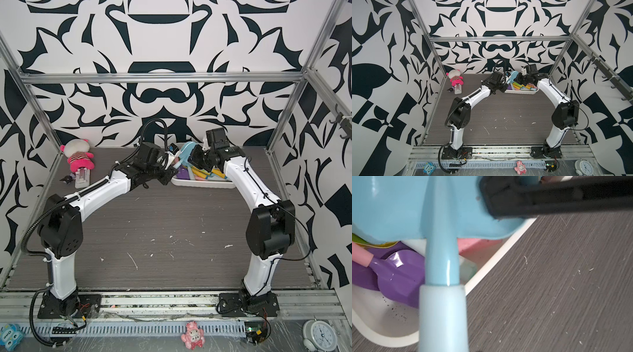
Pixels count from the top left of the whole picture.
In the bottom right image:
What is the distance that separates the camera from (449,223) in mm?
82

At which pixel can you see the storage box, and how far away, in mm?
(391, 341), 189 mm

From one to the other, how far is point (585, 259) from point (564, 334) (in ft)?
0.363

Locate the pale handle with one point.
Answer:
(442,326)

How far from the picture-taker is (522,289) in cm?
31.6

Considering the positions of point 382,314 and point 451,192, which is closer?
point 451,192

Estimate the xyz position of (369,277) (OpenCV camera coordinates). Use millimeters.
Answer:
(-153, 17, 247)

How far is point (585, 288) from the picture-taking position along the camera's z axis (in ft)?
1.107

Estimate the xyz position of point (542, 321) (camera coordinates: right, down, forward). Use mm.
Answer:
(59, 67, 307)

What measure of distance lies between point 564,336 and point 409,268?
0.209 meters

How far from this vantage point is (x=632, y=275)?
36.0cm

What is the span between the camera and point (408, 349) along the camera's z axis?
25.4 cm

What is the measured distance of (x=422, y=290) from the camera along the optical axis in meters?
0.073

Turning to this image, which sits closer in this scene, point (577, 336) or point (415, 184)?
point (415, 184)

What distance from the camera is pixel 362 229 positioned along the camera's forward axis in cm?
7.9

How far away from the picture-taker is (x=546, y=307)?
12.40 inches

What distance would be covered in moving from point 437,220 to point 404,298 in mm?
201

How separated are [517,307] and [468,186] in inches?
9.27

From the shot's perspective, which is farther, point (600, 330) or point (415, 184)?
point (600, 330)
